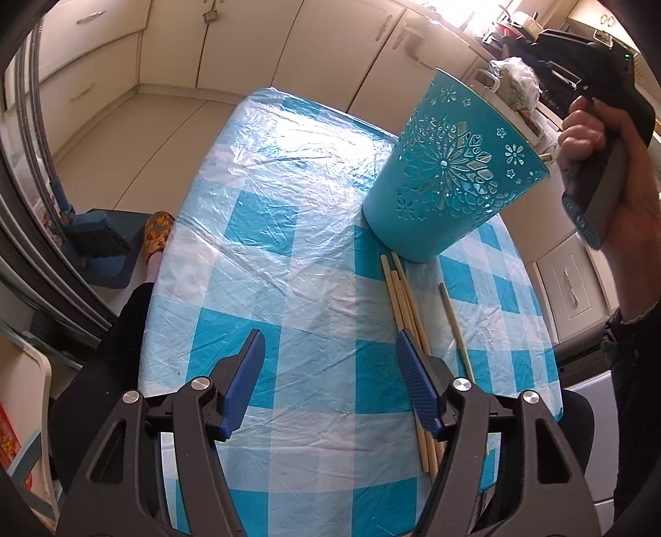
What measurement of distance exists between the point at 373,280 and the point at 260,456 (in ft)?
0.540

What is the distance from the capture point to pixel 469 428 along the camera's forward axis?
0.177 feet

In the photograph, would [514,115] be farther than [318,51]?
No

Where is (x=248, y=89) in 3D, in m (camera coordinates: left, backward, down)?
(0.364, -0.908, -0.819)

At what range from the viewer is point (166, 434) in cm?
10.0

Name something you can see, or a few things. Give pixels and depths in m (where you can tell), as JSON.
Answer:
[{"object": "blue-checked table", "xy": [289, 207], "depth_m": 0.222}, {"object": "teal cut-out bucket", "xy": [450, 178], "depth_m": 0.163}, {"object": "white chair", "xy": [25, 413]}]

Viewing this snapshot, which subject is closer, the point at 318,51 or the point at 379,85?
the point at 318,51

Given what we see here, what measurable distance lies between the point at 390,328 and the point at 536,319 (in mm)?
301

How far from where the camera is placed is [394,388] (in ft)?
0.570

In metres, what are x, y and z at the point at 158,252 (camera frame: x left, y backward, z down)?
(0.370, -0.467, -0.036)

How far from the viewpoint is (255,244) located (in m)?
0.190

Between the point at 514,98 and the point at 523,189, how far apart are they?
895mm

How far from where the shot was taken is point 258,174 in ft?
0.745

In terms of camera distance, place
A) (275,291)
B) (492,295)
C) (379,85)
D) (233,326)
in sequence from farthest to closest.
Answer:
(379,85), (492,295), (275,291), (233,326)

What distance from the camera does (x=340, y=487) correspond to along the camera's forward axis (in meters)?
0.119

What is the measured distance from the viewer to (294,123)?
0.292 meters

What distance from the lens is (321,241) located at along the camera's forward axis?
0.713 feet

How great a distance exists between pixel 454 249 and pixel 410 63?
95.3 centimetres
